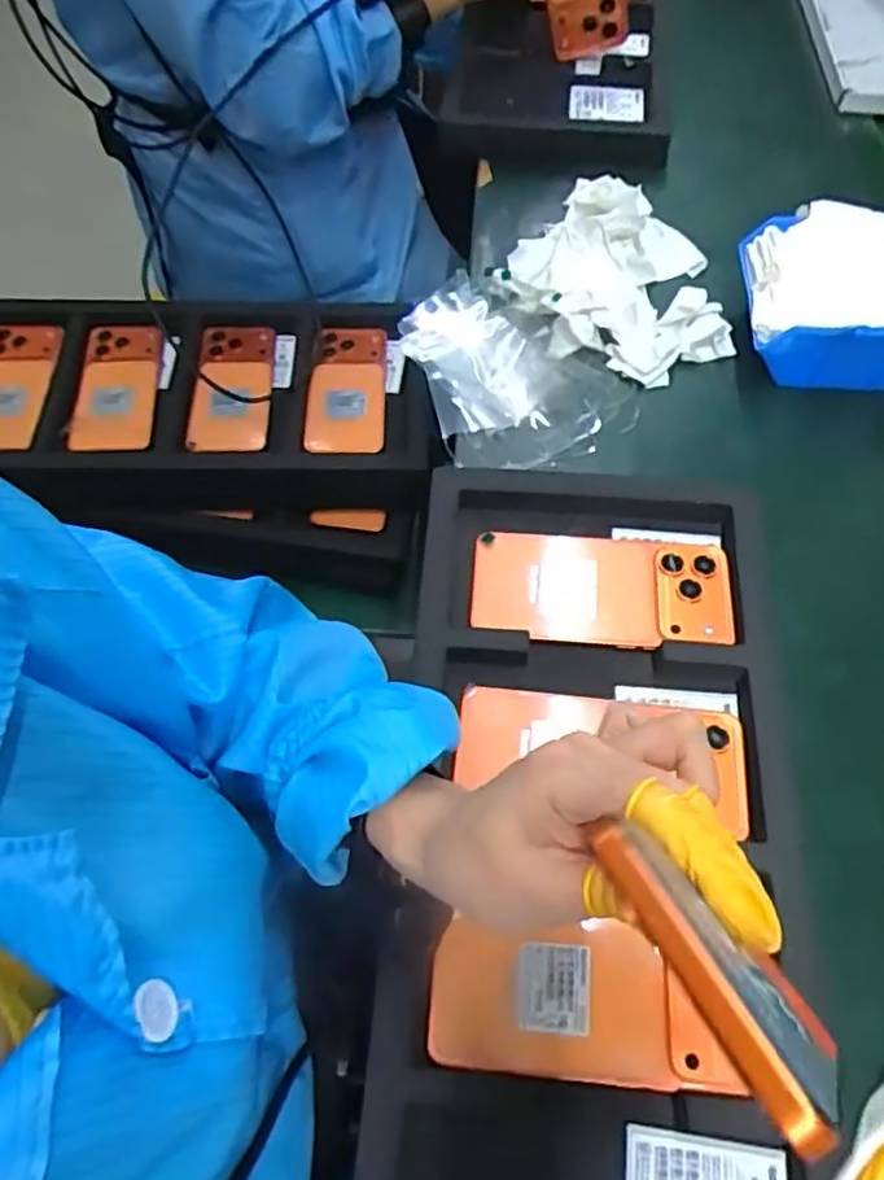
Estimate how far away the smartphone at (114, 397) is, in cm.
74.3
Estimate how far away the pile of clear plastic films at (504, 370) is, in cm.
60.0
